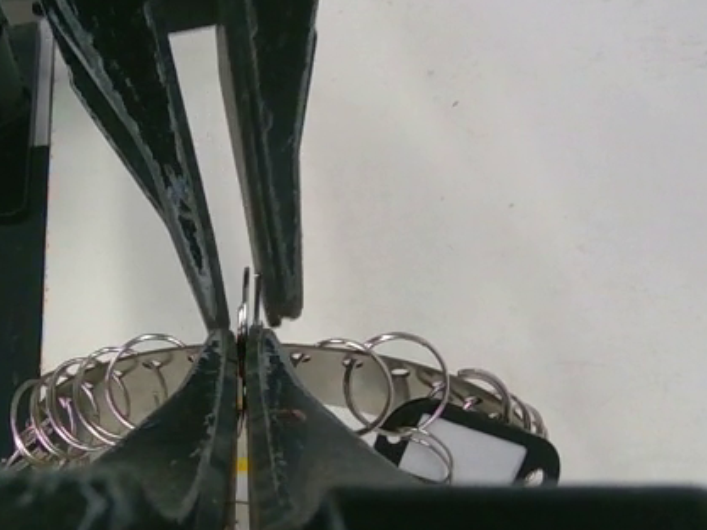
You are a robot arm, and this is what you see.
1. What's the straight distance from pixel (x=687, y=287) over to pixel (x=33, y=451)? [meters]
Around 0.351 meters.
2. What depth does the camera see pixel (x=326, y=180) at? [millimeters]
453 millimeters.
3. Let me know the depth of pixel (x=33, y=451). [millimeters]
314 millimeters or so.
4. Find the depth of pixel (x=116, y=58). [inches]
About 4.7 inches from the camera.
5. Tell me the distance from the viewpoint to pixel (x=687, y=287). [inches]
It's roughly 16.8 inches from the lens.
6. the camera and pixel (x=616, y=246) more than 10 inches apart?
yes
